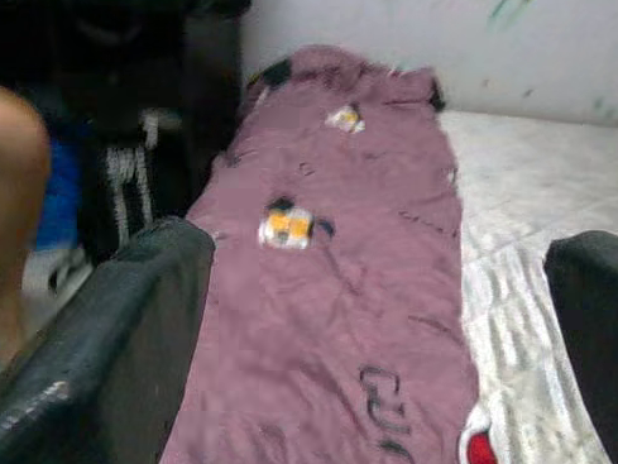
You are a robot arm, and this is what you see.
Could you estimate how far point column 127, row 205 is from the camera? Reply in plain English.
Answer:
From where the picture was taken, point column 127, row 205 is about 48.0 inches away.
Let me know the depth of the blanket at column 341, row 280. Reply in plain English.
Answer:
From the look of it, the blanket at column 341, row 280 is 25.5 inches from the camera.
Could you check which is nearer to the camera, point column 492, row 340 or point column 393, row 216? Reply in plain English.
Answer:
Between point column 492, row 340 and point column 393, row 216, the one that comes first in depth is point column 492, row 340.
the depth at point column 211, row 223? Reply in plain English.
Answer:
The depth at point column 211, row 223 is 30.4 inches.
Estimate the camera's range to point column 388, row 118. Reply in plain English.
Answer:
Point column 388, row 118 appears at a camera distance of 44.8 inches.
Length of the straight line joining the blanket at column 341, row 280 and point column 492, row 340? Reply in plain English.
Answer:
The blanket at column 341, row 280 and point column 492, row 340 sit about 7.6 inches from each other.
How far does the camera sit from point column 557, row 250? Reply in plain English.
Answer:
The depth of point column 557, row 250 is 3.8 inches.
